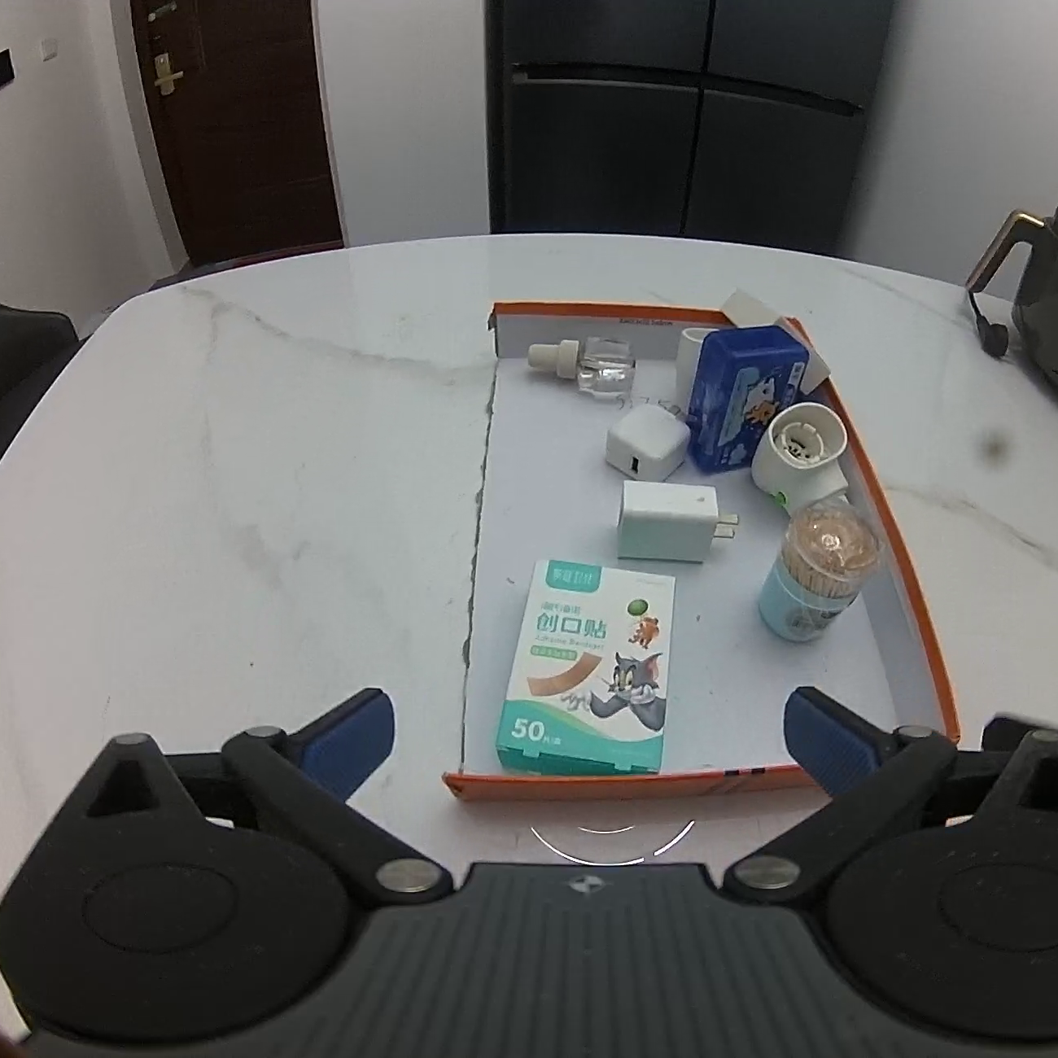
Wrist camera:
If the robot was trying to centre the blue box at (x=749, y=369), did its aim overshoot to the right? -> No.
Where should a robot be, left or right of the blue box at (x=749, y=369), to push it away from the side edge of the picture it's nearest? -> Right.
